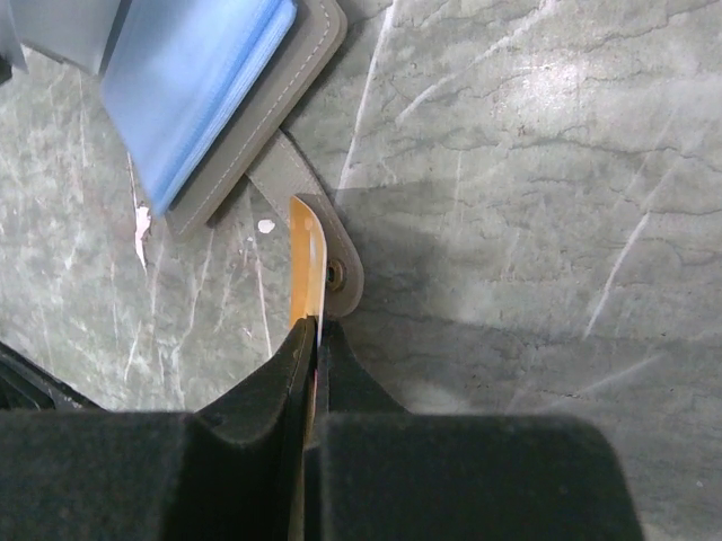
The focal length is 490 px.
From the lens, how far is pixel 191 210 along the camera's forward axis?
177 millimetres

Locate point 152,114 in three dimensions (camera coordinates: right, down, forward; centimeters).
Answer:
(-7.6, -5.7, 17.4)

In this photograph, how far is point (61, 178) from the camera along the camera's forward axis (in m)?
0.255

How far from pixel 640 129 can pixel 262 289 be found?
0.419 feet

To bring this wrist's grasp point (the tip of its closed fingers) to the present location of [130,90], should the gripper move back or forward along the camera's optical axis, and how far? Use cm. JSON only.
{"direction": "forward", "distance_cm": 3.0}

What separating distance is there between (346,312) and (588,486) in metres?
0.125

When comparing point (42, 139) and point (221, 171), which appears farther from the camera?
point (42, 139)

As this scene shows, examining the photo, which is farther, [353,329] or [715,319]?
[353,329]

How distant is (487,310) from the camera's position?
0.427 feet

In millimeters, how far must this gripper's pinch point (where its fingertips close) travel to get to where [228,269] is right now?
60

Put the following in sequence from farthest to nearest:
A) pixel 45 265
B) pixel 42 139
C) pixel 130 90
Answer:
pixel 45 265, pixel 42 139, pixel 130 90

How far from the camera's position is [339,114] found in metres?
0.141

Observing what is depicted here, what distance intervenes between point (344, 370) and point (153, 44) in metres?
0.139

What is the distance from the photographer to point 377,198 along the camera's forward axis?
0.464 feet

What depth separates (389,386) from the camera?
0.511 feet

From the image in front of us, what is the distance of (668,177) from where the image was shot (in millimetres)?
100

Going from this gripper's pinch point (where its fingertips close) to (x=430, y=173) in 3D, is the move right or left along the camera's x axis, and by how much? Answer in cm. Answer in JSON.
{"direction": "right", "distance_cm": 3.0}

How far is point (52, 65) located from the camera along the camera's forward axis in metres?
0.231

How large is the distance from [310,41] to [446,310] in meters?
0.084

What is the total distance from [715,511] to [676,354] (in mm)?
37

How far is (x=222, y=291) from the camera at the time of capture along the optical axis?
7.67 inches

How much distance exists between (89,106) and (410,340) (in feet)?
0.609

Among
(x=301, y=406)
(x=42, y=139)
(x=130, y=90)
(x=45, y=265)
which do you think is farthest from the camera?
(x=45, y=265)

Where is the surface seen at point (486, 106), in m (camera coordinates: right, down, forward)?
(0.030, -0.039, 0.117)

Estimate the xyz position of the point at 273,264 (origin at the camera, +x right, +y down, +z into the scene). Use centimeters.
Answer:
(-3.1, -0.2, 17.4)

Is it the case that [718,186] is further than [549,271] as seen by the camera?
No

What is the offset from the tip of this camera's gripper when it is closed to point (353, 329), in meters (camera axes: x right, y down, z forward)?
(0.010, 0.001, 0.010)
